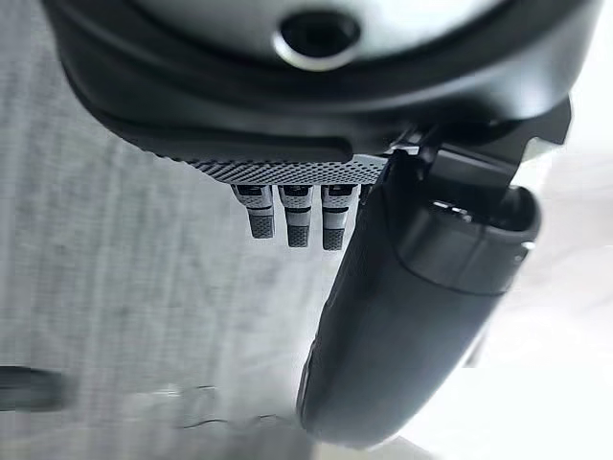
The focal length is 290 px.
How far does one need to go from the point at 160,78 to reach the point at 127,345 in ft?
2.68

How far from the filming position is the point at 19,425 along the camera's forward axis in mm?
536

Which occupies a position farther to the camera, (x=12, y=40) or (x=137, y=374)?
(x=137, y=374)

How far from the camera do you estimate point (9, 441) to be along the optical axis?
52.5 centimetres

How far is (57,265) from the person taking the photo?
0.54 metres

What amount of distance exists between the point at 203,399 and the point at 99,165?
0.77 meters

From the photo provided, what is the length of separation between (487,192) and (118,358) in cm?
84.8

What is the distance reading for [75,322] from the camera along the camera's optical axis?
23.02 inches

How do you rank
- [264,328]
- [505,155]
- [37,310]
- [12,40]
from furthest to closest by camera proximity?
[264,328] → [37,310] → [12,40] → [505,155]

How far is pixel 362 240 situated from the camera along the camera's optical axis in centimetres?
6.4

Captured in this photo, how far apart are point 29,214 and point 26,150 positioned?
0.10 meters

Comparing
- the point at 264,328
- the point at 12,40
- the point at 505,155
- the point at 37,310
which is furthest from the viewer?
the point at 264,328

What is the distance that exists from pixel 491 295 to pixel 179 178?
75.9 centimetres

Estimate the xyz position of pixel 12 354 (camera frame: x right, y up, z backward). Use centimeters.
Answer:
(-54.9, -19.9, -50.9)

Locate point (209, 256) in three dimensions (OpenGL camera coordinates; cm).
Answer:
(-31.8, -4.0, -83.0)

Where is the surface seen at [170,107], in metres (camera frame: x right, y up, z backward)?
(-0.028, 0.025, -0.054)

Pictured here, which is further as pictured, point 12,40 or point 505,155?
point 12,40

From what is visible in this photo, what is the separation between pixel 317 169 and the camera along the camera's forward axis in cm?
8.5

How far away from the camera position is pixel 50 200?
1.670 ft

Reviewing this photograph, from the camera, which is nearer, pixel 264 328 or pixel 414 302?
pixel 414 302

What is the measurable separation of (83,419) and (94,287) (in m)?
0.31

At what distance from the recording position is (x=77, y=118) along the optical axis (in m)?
0.51

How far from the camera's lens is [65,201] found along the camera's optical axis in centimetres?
52.8
